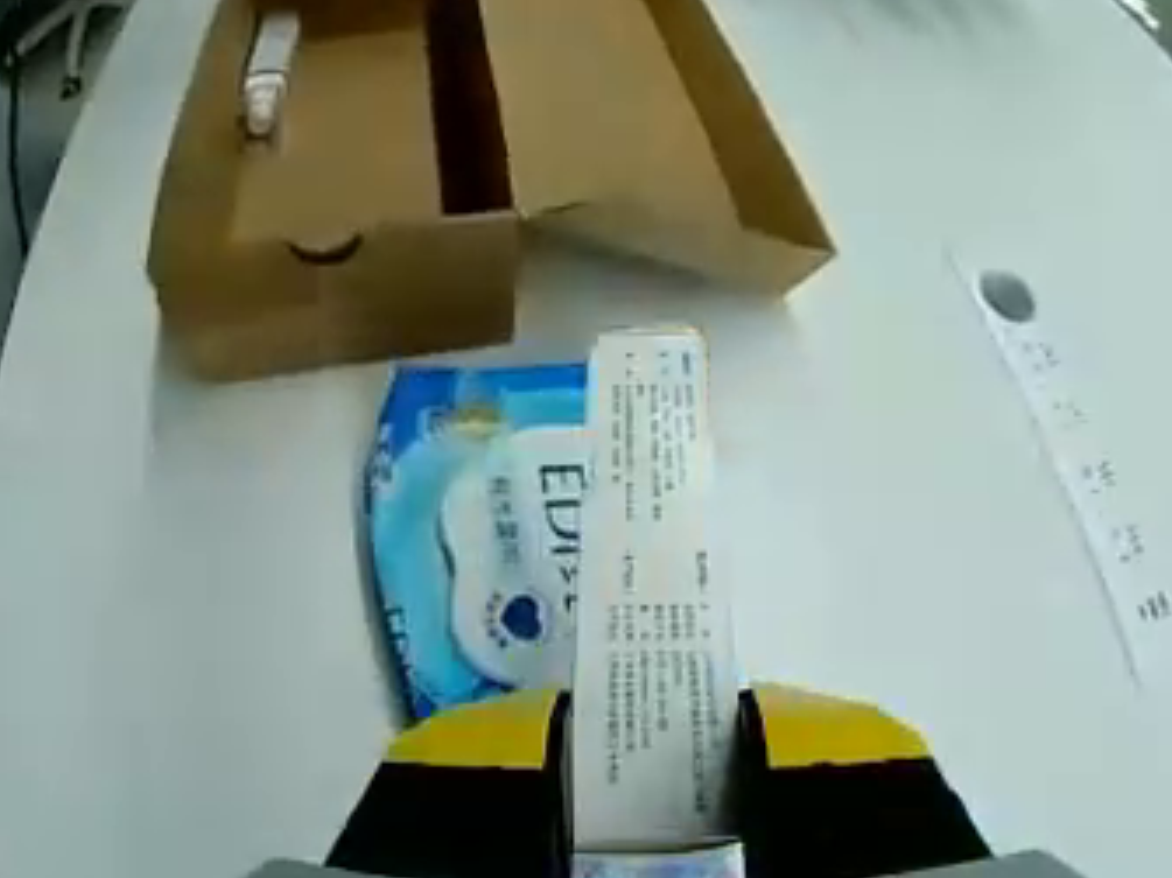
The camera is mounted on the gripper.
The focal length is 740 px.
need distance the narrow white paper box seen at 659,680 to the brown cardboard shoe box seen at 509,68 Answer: 30.0 centimeters
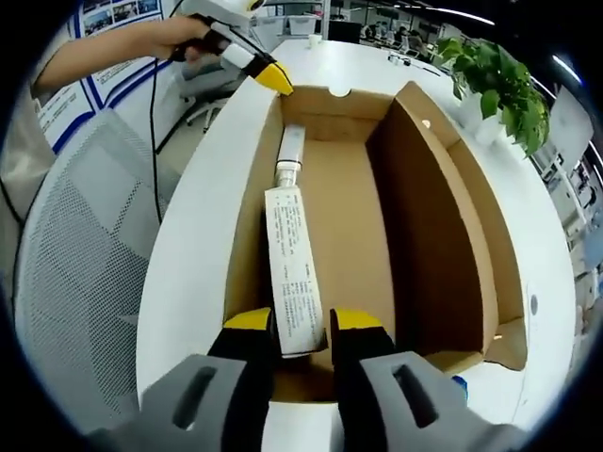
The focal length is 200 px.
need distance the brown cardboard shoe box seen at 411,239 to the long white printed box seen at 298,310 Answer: 13.4 centimeters
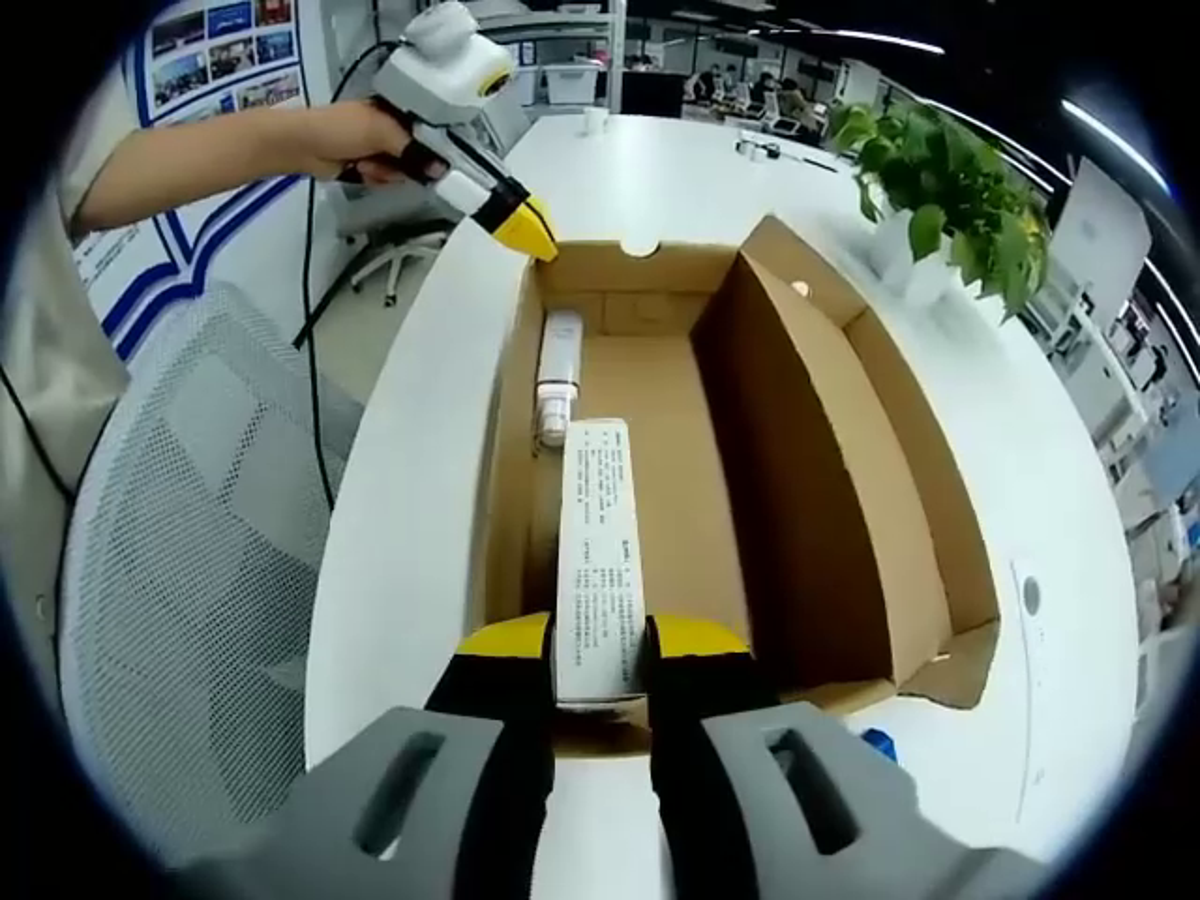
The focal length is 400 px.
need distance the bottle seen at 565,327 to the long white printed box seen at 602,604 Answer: 22.2 centimeters
